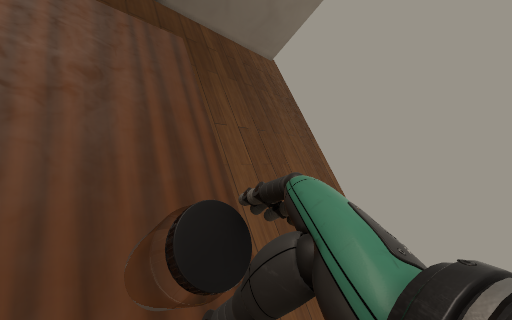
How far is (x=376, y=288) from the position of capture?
0.064 metres

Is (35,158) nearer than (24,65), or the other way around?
(35,158)

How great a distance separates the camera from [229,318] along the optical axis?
110 millimetres

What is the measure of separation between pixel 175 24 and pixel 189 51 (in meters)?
0.343

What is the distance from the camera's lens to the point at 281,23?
2652mm

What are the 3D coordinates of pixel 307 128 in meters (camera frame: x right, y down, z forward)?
(0.678, -0.415, 2.759)

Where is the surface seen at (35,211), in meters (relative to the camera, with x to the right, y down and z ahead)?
(-0.224, 0.052, 0.213)

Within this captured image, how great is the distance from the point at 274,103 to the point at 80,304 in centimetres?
247.3

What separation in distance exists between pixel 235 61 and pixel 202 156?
231.2 centimetres

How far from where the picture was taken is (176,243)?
0.159m

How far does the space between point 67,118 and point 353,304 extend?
36.2cm

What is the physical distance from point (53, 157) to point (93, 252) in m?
0.121

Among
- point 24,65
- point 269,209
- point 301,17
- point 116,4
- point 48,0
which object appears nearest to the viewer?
point 269,209

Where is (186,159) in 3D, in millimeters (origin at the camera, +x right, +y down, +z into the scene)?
(-120, -1, 361)

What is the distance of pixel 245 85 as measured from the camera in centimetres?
227.1

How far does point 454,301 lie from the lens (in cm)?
4.9

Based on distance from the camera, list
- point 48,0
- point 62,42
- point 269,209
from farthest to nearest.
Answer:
1. point 48,0
2. point 62,42
3. point 269,209

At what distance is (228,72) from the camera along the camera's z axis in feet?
7.145

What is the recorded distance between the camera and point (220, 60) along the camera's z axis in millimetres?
2196

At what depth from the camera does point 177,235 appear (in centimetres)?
16.2

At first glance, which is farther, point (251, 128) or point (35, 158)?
point (251, 128)

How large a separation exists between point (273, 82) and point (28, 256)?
9.430 ft

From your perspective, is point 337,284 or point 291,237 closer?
point 337,284
